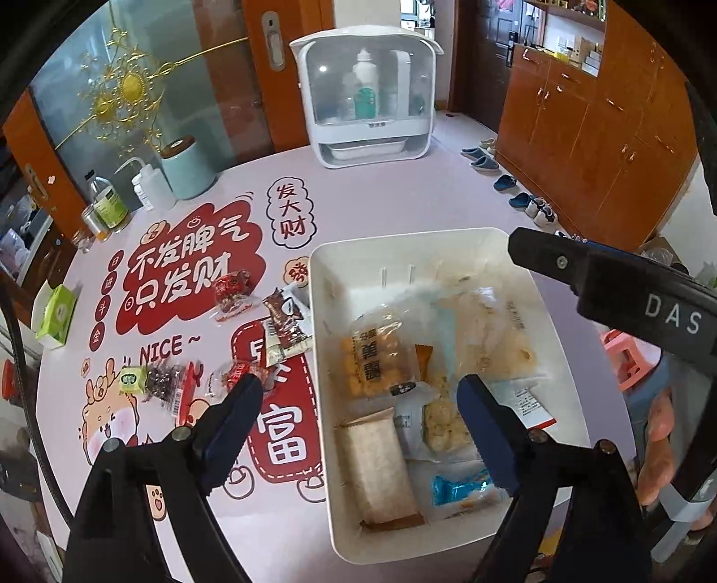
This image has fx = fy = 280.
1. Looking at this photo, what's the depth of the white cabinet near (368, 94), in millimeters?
About 423 mm from the camera.
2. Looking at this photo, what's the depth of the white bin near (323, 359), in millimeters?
About 254 mm from the camera.
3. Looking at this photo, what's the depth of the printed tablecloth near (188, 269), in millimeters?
About 417 mm from the camera.
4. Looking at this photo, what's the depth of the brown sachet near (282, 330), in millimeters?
About 321 mm from the camera.
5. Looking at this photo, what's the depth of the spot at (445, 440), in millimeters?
About 236 mm from the camera.
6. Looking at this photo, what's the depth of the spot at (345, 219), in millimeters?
About 451 mm from the camera.
